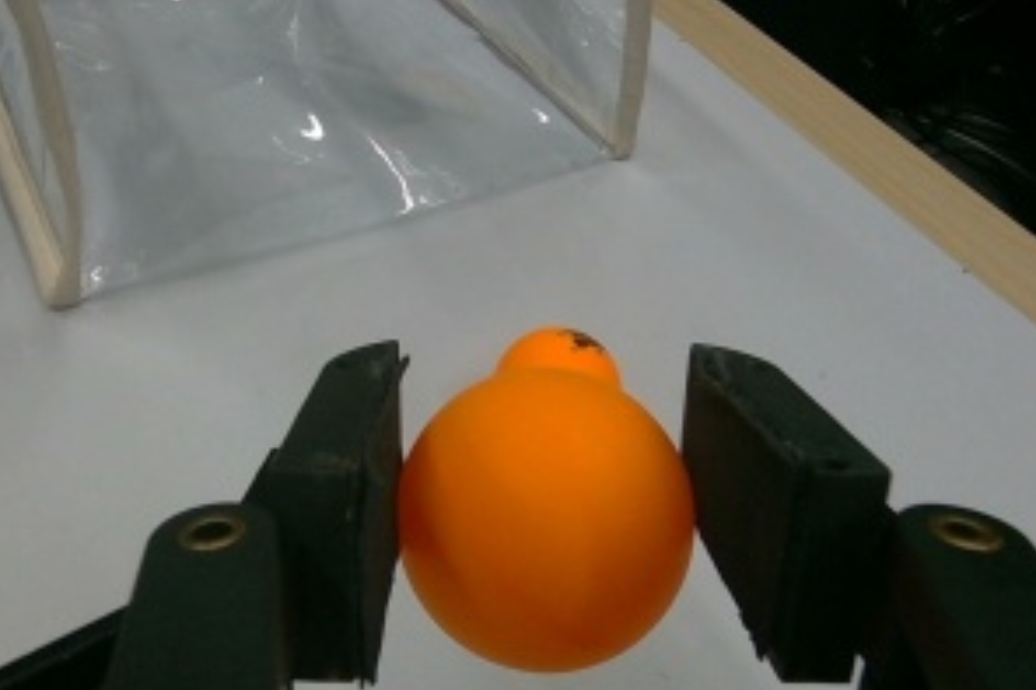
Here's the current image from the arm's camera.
The distance between the camera and the orange ball at 547,506 comes out to 81 mm.
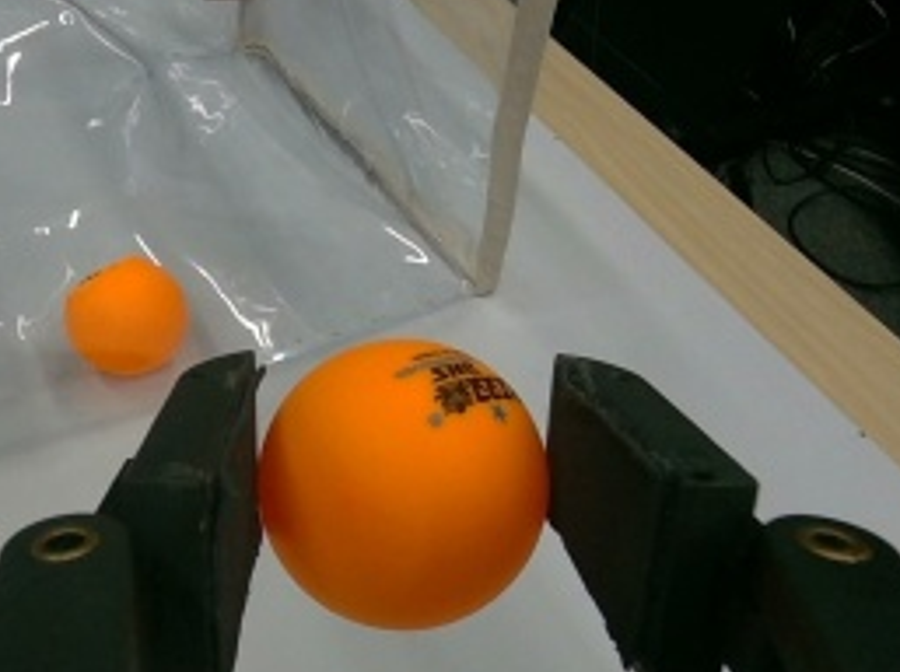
The distance between the camera and the orange ball at 400,449 comes out to 78 mm.
